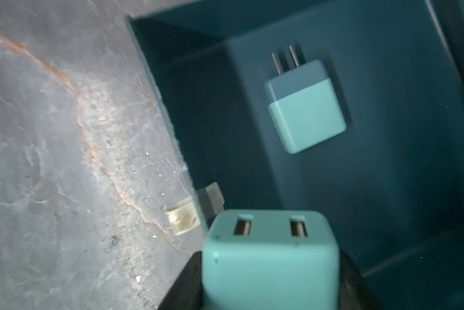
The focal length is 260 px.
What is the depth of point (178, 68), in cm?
17.9
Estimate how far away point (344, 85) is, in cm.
18.7
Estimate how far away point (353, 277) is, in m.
0.078
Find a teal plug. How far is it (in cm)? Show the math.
Position in the image: (305, 112)
Edges: (268, 110), (331, 83)
Size in the image = sqrt((331 - 268)^2 + (110 - 83)^2) = 69 px
True size ≈ 4.1 cm
Depth = focal length * true size / size in the image = 260 * 4.1 / 69 = 15.4 cm
